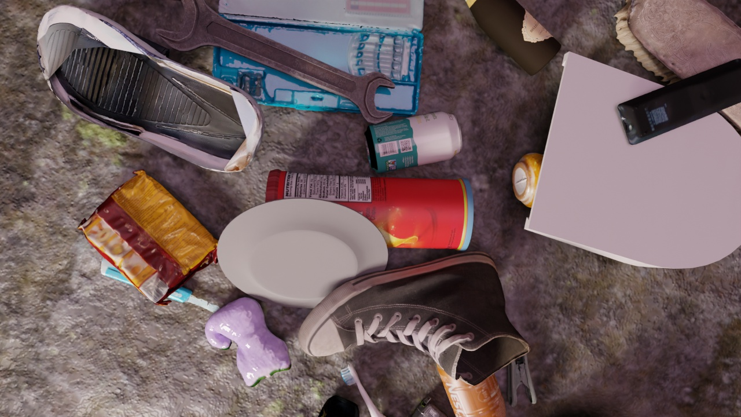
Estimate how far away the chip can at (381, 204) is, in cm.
58.0
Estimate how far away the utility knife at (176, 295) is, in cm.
61.0
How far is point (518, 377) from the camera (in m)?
0.623
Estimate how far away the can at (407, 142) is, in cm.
59.2
